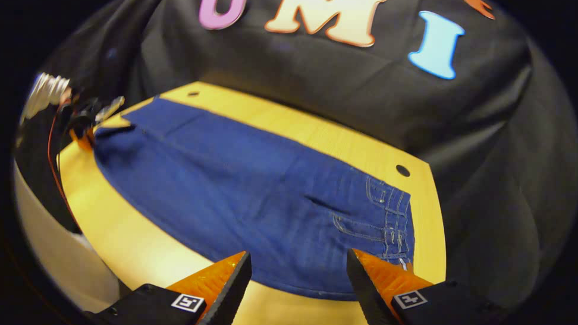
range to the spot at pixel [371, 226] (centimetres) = 32
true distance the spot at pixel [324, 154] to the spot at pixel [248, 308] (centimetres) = 42
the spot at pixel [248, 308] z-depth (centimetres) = 18
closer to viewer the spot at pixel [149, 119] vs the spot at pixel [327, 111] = spot at pixel [149, 119]
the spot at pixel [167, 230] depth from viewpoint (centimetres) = 25
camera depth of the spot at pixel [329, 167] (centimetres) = 45
